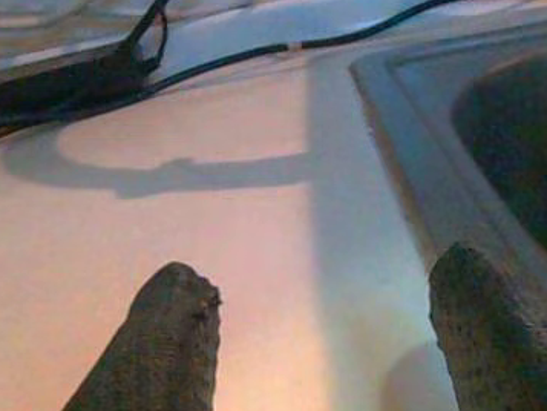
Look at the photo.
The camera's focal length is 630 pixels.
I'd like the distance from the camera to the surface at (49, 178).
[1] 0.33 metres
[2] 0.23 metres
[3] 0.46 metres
[1]
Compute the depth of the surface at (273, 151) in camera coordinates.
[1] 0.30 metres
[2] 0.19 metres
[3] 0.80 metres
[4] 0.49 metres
[1]
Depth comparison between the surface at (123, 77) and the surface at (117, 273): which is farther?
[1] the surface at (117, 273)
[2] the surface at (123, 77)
[2]
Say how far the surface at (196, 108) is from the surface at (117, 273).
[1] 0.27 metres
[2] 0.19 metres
[2]
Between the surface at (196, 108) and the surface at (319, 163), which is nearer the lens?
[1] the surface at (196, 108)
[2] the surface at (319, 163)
[2]
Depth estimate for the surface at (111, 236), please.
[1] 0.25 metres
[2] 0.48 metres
[1]
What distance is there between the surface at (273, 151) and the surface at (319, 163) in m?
0.03 metres
